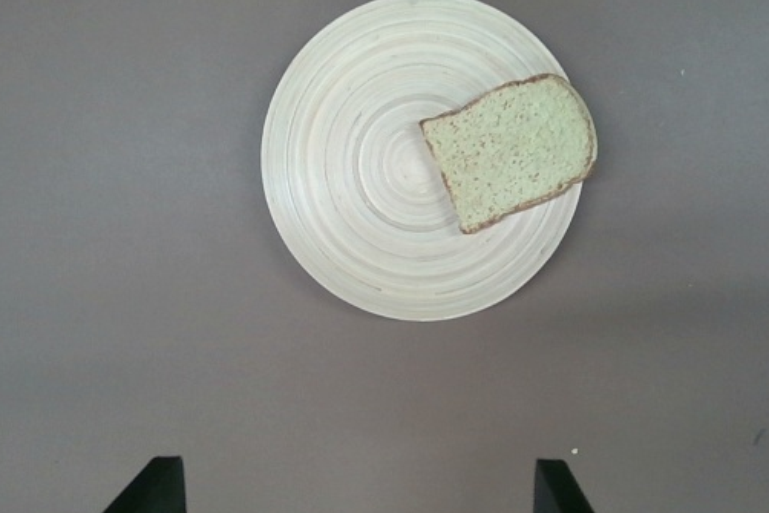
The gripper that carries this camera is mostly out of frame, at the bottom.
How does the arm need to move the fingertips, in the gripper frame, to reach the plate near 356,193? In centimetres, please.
left: 3.1, up: 10.0, forward: 43.6

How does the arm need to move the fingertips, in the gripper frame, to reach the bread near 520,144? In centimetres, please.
right: 12.1, up: 14.2, forward: 38.6

